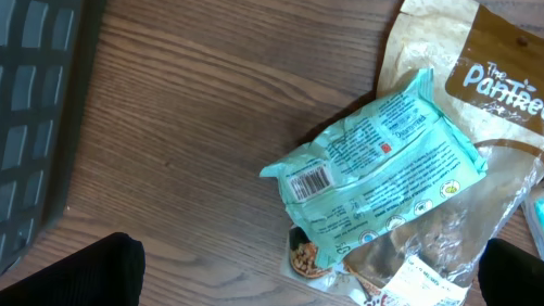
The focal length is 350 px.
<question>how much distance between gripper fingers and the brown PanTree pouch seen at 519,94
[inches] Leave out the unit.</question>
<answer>6.9</answer>
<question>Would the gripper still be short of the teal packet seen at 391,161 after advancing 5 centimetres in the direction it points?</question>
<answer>Yes</answer>
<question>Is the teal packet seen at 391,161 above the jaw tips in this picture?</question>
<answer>Yes</answer>
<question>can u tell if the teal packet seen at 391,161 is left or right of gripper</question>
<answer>right</answer>
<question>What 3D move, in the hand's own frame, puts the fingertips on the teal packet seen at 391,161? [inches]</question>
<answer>right: 2.0, down: 1.5 and forward: 4.5</answer>
